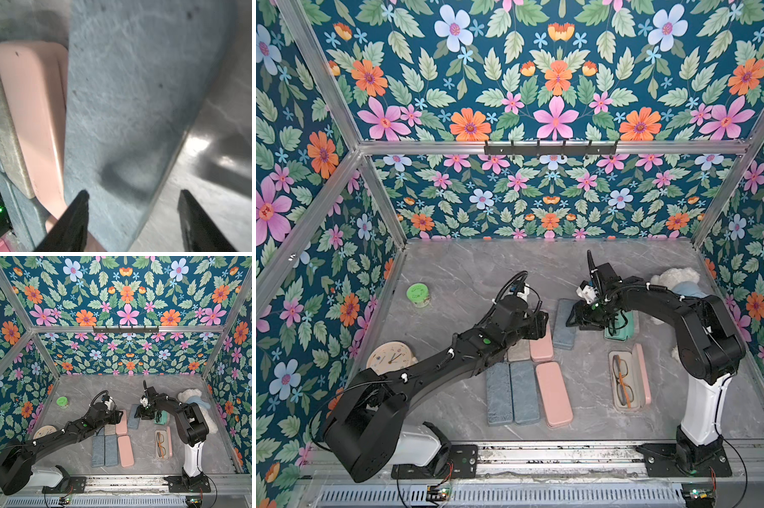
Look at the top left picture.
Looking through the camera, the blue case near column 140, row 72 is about 7 cm away.
